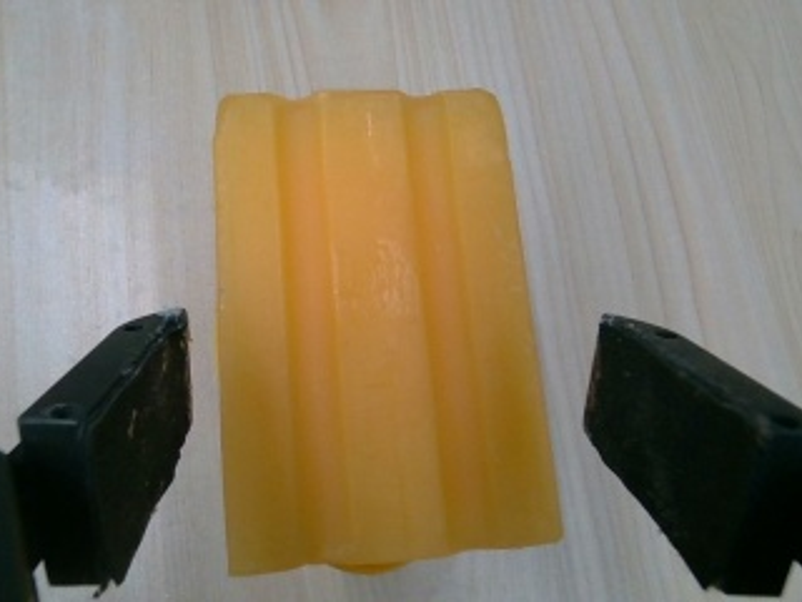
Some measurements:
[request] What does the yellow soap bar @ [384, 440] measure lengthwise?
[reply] about 4.2 inches
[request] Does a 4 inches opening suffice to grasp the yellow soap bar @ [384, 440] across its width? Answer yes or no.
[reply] yes
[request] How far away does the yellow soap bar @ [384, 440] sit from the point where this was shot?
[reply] about 4.5 inches
